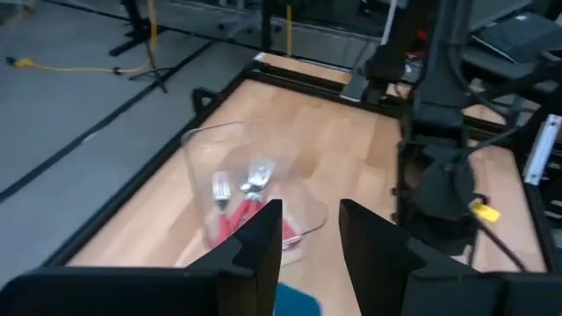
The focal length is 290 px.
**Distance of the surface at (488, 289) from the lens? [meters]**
0.038

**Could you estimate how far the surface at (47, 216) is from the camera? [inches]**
55.6

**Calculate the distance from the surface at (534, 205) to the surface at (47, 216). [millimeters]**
1896

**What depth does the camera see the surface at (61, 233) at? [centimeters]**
135.0

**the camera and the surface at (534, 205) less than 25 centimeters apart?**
No

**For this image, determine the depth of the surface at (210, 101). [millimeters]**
722

